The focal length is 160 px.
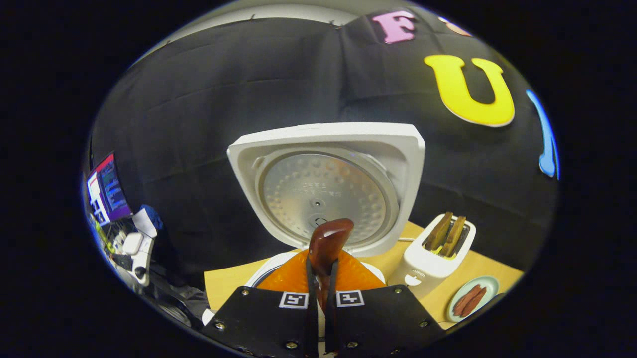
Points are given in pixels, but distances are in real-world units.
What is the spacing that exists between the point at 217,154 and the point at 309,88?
0.643m

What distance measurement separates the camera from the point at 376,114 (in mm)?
531

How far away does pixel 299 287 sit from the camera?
7.7 cm

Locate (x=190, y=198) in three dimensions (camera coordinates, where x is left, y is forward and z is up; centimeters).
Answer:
(76.8, 71.4, -10.8)

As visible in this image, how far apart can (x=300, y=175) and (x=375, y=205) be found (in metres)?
0.097

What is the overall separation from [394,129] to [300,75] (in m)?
0.894

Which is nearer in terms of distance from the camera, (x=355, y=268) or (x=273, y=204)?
(x=355, y=268)

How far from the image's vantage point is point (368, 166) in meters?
0.152

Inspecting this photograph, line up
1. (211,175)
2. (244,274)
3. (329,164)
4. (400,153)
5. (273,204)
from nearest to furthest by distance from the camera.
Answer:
(400,153), (329,164), (273,204), (244,274), (211,175)

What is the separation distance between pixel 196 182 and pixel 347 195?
93.9 cm

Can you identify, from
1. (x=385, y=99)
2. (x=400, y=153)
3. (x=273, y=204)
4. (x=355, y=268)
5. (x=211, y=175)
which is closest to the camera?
(x=355, y=268)

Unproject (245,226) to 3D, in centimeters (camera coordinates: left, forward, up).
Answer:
(51.1, 98.0, -35.2)

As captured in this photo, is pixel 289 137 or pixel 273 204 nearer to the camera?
pixel 289 137

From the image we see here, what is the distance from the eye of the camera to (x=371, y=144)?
0.466 feet

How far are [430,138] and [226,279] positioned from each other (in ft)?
2.700

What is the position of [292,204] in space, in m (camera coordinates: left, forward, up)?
(0.037, 0.216, -0.035)

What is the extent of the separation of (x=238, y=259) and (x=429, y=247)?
1190mm

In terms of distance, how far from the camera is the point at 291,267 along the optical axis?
0.334 ft

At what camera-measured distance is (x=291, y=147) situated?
0.167 metres

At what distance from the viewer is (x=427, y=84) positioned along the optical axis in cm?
33.5

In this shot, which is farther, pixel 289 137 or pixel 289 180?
pixel 289 180

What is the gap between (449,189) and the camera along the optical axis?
15.17 inches

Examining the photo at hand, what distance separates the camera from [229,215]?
89.8 centimetres
